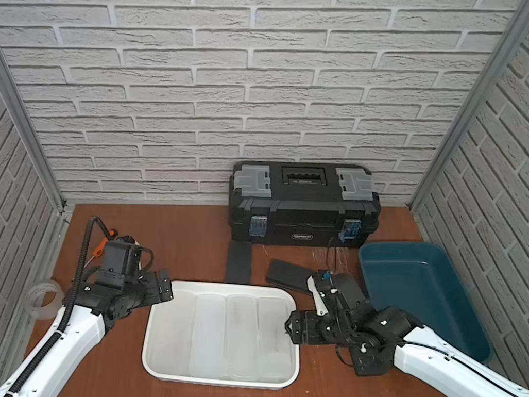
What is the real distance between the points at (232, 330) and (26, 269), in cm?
63.3
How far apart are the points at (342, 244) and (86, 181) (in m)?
0.818
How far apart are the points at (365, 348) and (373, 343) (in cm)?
2.0
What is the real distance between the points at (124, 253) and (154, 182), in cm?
62.3
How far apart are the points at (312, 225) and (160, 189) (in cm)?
51.0
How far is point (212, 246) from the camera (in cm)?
112.5
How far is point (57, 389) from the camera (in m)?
0.480
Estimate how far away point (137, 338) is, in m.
0.940
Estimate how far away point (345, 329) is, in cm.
64.6
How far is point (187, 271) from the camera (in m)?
1.069
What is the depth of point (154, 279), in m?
0.744
